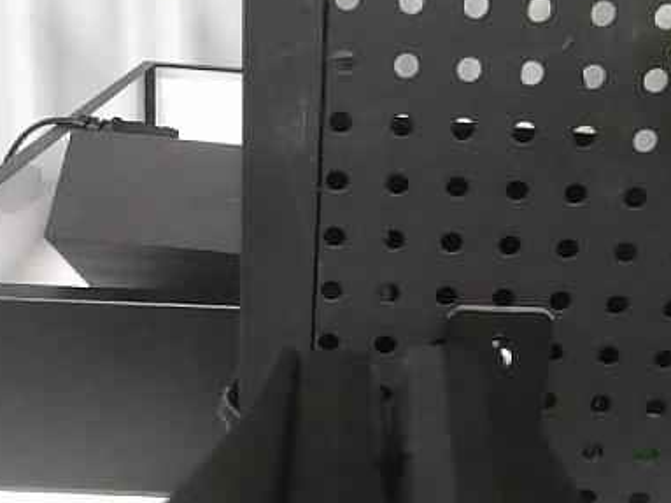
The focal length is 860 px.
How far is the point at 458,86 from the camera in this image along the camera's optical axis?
213 mm

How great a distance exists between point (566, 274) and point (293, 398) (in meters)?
0.149

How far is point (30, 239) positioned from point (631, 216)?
0.282 meters

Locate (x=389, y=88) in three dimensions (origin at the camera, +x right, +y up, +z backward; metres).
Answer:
(0.014, 0.041, -0.214)

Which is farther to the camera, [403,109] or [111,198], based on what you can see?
[111,198]

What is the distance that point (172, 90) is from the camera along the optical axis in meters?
0.662

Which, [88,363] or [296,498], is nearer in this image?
[296,498]

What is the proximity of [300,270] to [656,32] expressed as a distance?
0.109 m

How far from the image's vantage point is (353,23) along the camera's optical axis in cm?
20.7

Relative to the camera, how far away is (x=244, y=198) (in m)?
0.223

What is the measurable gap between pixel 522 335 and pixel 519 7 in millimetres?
89

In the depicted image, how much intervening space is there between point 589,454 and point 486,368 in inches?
3.23

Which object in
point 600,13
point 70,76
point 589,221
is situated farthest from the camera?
point 70,76

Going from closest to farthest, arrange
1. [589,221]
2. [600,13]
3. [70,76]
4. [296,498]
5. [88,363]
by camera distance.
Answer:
1. [296,498]
2. [600,13]
3. [589,221]
4. [88,363]
5. [70,76]

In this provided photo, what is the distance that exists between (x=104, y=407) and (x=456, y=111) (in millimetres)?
154

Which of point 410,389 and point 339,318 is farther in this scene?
point 339,318

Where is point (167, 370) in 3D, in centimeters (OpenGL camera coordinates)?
(-5.3, -3.8, -28.3)

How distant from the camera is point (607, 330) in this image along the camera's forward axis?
0.238m

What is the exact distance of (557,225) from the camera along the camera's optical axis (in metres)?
0.227

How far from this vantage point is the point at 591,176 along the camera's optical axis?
22.1 centimetres

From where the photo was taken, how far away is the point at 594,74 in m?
0.213

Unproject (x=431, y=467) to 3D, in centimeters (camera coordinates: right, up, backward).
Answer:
(0.9, -2.1, -8.5)

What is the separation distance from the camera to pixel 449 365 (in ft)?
0.331
